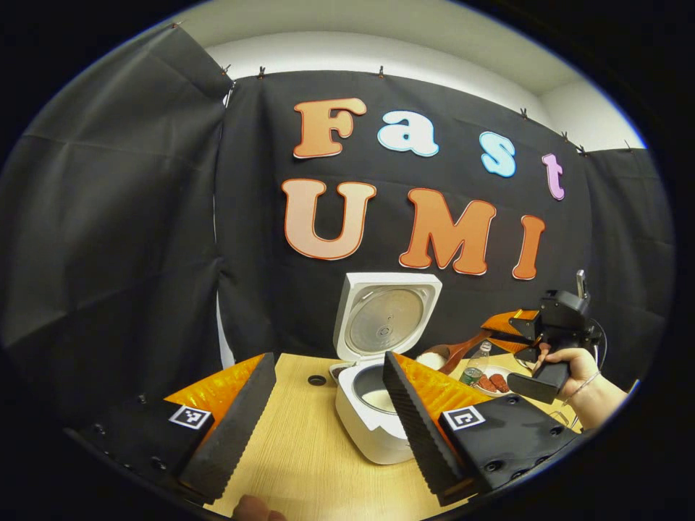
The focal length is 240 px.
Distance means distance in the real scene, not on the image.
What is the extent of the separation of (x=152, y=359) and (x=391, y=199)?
992mm

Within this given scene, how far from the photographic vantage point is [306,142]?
75.3 centimetres

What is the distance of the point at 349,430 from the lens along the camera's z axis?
14.28 inches

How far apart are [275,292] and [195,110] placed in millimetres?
895

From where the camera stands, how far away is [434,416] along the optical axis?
0.072m

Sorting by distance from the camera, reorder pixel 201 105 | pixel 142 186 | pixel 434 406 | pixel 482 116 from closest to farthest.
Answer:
pixel 434 406, pixel 142 186, pixel 201 105, pixel 482 116

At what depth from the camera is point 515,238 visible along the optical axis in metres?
0.765

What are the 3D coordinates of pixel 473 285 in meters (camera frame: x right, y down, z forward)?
(0.487, 0.107, 0.797)

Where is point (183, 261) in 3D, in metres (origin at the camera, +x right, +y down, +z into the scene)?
(-0.551, 0.003, 0.640)

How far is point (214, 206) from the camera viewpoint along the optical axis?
0.795 meters

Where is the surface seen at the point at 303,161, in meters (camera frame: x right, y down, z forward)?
(-0.154, -0.413, 0.768)

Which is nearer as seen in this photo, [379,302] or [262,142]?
[379,302]

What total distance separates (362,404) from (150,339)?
620 millimetres

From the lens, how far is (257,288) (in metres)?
0.879

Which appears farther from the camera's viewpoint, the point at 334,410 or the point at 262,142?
the point at 262,142

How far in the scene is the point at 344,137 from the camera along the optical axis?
74.8 centimetres

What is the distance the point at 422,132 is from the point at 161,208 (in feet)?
3.144

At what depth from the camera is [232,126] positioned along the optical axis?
731 mm

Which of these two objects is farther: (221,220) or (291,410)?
(221,220)

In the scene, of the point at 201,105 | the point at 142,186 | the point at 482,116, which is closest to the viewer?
the point at 142,186

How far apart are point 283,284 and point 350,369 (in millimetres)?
497

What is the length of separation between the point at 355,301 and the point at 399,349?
0.762ft

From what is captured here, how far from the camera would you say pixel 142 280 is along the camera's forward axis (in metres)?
0.455
